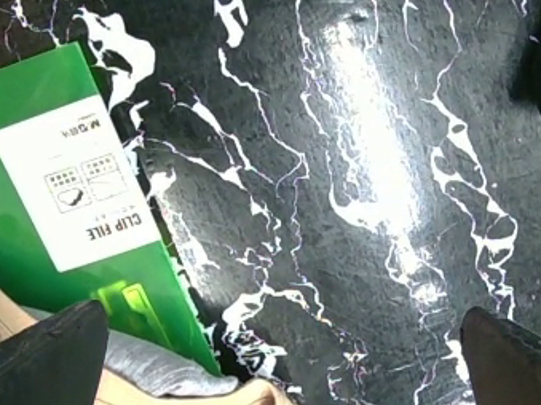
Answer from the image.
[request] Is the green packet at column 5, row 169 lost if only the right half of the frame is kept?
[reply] yes
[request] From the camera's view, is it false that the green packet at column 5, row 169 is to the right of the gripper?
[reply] yes
